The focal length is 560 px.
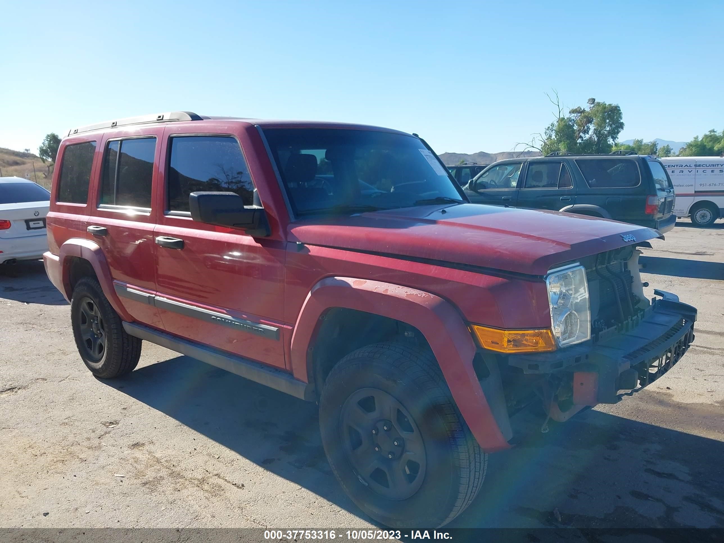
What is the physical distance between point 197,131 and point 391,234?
1.66 m

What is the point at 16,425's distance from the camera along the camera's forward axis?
4020mm

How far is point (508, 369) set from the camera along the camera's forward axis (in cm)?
246

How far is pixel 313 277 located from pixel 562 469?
1.88 meters

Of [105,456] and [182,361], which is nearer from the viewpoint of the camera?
[105,456]

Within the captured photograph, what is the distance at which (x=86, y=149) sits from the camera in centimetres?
473

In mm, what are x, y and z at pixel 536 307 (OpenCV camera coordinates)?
(735, 153, 2334)

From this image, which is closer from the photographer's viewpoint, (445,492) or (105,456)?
(445,492)

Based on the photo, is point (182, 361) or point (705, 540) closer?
point (705, 540)

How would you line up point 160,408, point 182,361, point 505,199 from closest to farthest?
point 160,408, point 182,361, point 505,199

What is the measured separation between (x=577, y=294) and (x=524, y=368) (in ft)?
1.56

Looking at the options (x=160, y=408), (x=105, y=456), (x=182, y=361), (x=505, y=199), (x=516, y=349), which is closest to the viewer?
(x=516, y=349)

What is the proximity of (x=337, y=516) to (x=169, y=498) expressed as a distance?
0.97 m

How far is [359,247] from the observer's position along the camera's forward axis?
2.78 meters

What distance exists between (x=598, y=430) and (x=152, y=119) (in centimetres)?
385

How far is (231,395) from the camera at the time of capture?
4.47 m

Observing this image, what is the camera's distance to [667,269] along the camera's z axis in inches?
383

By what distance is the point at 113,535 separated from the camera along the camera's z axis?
2773 millimetres

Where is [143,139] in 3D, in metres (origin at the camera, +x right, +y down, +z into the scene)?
(-1.60, -0.96, 4.07)

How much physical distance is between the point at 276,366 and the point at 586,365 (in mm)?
1706

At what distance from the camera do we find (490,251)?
95.7 inches

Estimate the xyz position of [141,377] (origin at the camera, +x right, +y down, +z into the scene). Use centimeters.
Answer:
(-195, 94, 492)

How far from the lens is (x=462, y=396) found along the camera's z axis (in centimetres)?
237
